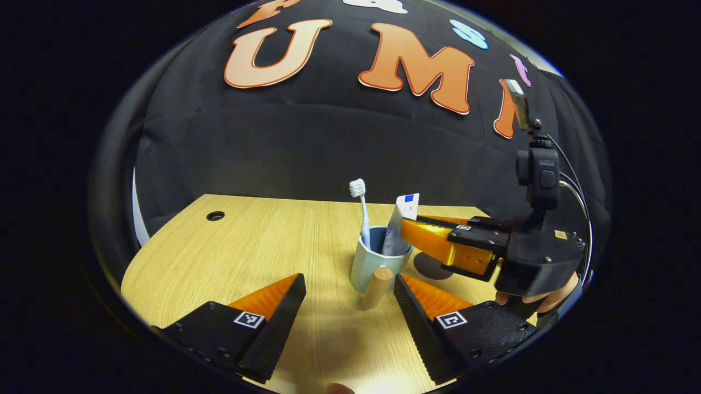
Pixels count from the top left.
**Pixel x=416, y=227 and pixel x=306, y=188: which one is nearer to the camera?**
pixel x=416, y=227

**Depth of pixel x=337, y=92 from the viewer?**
about 38.2 cm

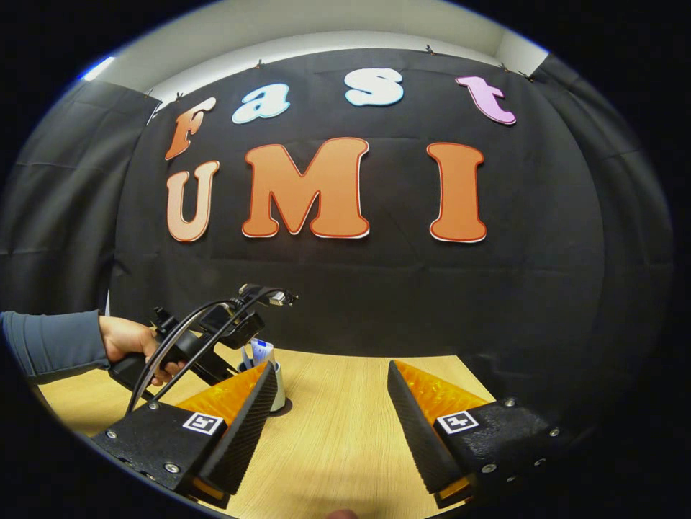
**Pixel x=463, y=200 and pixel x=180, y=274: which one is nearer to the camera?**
pixel x=463, y=200

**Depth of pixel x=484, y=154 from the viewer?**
about 45.6 cm

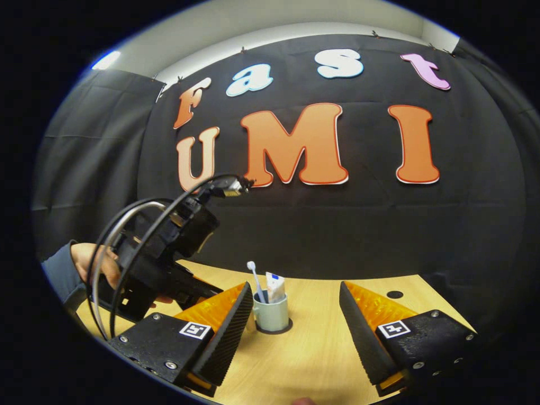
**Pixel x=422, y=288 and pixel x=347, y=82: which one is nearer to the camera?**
pixel x=422, y=288

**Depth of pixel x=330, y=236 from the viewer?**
about 50.2 cm

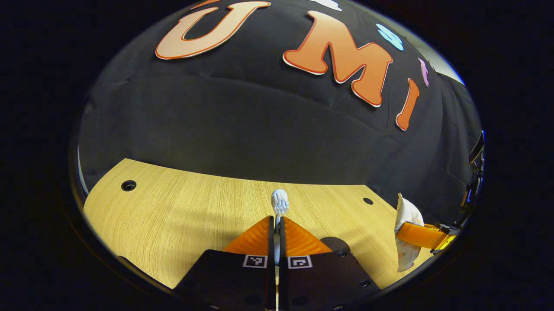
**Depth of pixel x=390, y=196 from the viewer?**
about 65.0 cm

